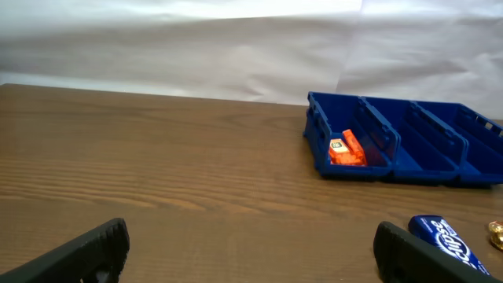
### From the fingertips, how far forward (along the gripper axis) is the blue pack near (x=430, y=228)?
It's 6.2 in.

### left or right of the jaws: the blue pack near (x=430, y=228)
My answer: right.

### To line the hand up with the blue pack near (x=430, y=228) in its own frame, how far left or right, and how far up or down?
Move the gripper 8.0 in to the right and 5.7 in down.

